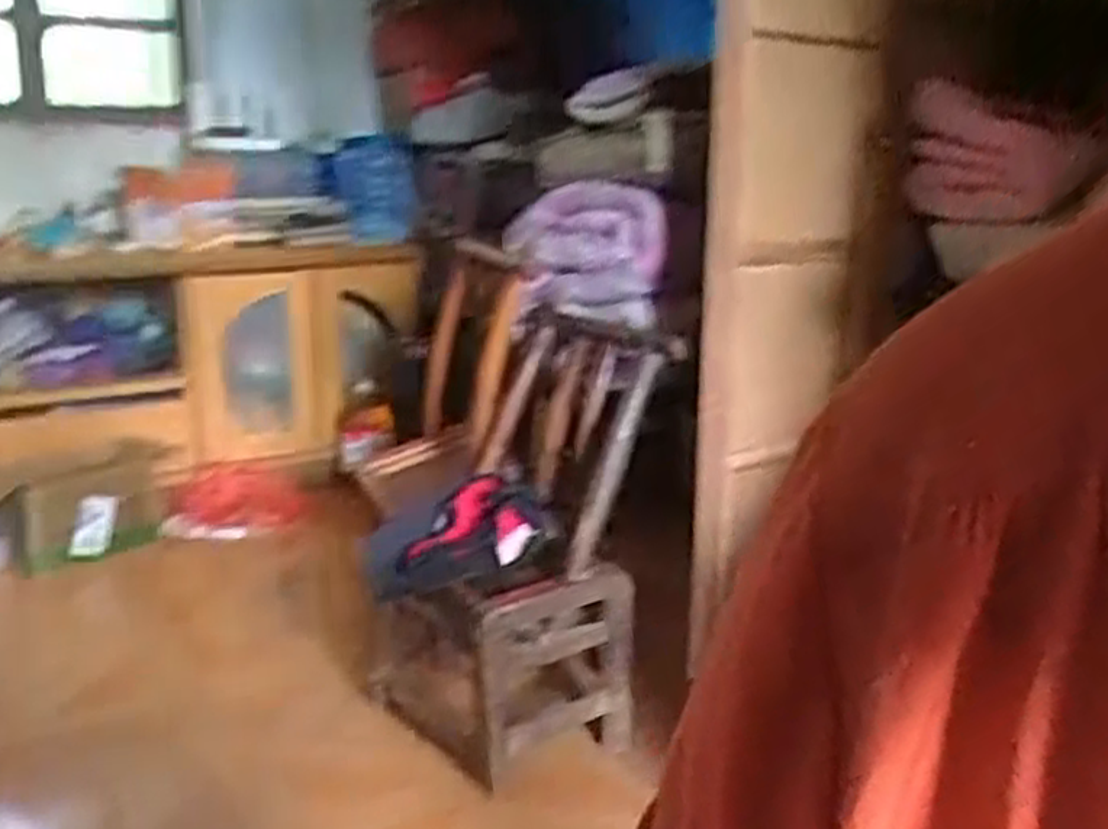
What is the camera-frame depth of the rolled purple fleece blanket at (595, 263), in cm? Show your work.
Opposite edges: (502, 245), (667, 245)
True size across the view ~ 27.9 cm
Apparent size = 667 - 502 = 165 px
Focal length ~ 1090 px
Depth = focal length * true size / apparent size = 1090 * 27.9 / 165 = 184.3 cm
